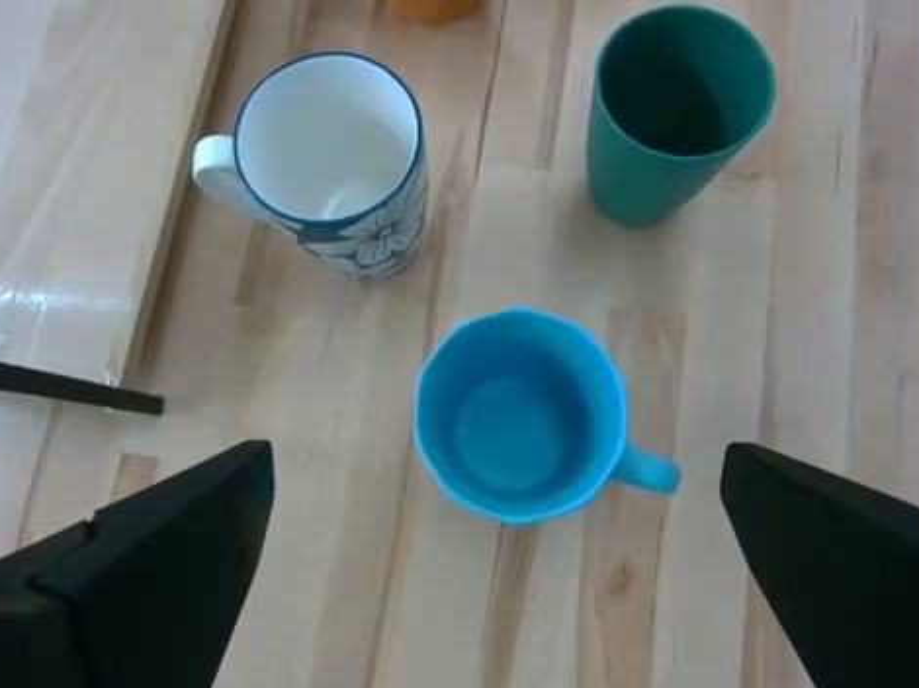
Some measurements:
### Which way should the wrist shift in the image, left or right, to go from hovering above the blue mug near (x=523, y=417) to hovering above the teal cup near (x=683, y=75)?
Right.

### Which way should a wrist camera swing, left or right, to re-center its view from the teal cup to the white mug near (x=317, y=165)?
Left.

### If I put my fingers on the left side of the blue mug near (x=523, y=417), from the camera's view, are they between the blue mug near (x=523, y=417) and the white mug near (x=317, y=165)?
Yes.

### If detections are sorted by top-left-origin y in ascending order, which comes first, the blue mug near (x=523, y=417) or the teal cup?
The teal cup.

